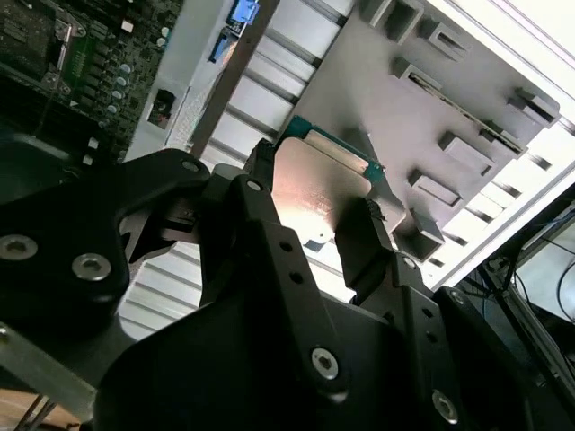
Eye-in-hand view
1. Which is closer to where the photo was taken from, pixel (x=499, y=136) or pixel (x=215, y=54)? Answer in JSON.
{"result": "pixel (x=215, y=54)"}
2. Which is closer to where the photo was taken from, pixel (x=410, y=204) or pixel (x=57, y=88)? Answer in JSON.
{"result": "pixel (x=57, y=88)"}
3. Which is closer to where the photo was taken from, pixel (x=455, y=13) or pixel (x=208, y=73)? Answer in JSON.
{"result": "pixel (x=208, y=73)"}
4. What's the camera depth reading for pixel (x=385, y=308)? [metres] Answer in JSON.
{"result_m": 0.102}
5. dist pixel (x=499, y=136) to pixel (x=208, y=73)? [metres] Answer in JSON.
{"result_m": 0.263}
